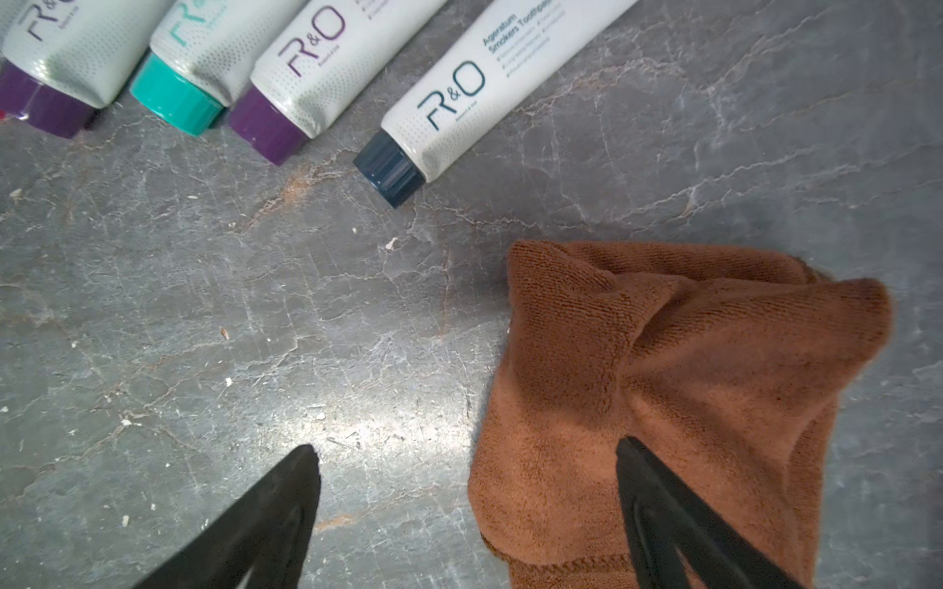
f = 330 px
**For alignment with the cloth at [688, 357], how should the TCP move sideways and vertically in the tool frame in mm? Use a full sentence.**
Pointing the fingers straight at the cloth at [688, 357] calls for a shift of 86 mm to the right and 8 mm up.

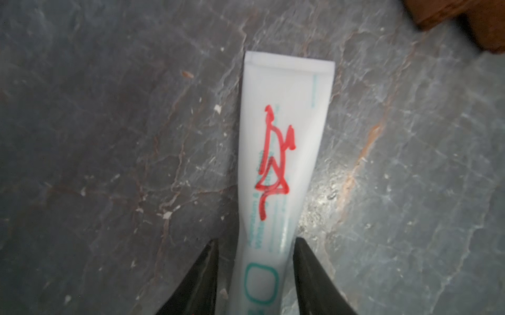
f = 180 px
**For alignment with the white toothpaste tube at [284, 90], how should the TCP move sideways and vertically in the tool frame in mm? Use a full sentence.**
Pointing the fingers straight at the white toothpaste tube at [284, 90] calls for a shift of 15 mm to the right and 75 mm up.

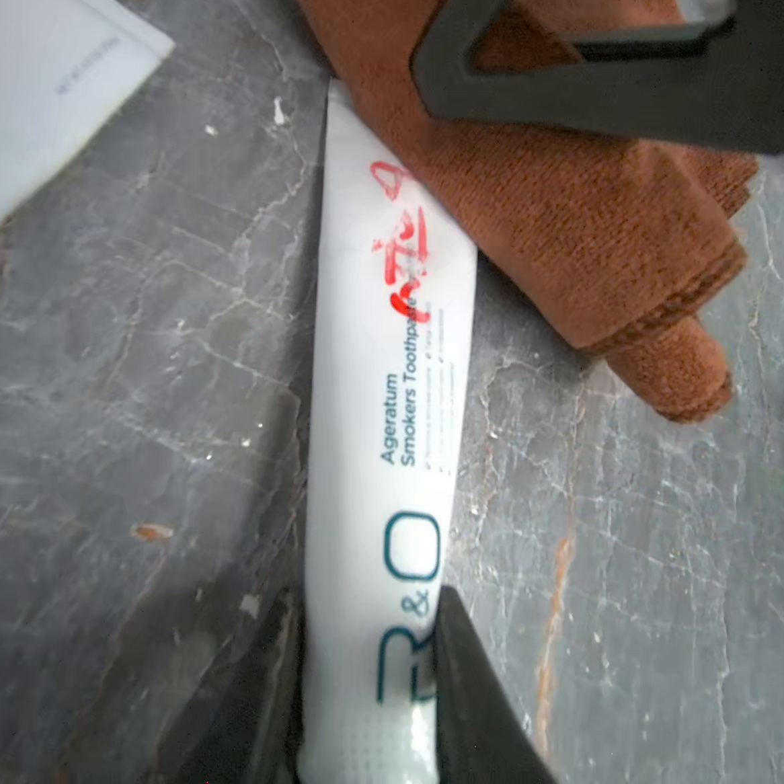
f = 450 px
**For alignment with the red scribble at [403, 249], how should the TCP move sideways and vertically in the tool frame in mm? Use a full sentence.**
Pointing the fingers straight at the red scribble at [403, 249] calls for a shift of 10 mm to the right and 62 mm up.

